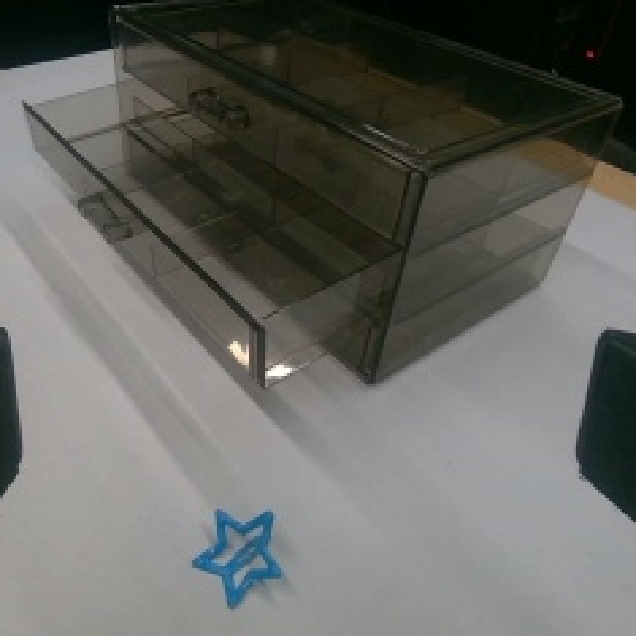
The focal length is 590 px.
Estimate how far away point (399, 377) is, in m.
0.27
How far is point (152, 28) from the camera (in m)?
0.31
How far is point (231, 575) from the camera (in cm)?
19.5
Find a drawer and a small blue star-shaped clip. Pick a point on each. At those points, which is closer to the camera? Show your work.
Drawer: at (269, 269), depth ≈ 29.3 cm
Small blue star-shaped clip: at (255, 548), depth ≈ 20.1 cm
Depths: 20.1 < 29.3
Closer to the camera: small blue star-shaped clip
